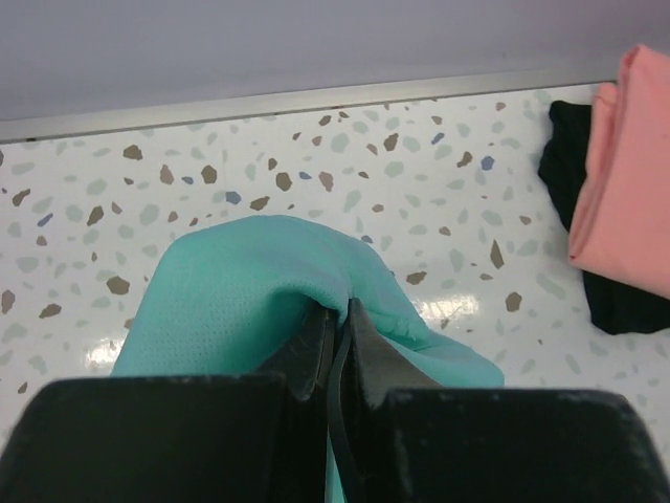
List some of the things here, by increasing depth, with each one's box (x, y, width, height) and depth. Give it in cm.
pink folded cloth: [570, 46, 100, 253]; 33.1 cm
black folded cloth: [538, 101, 132, 233]; 35.2 cm

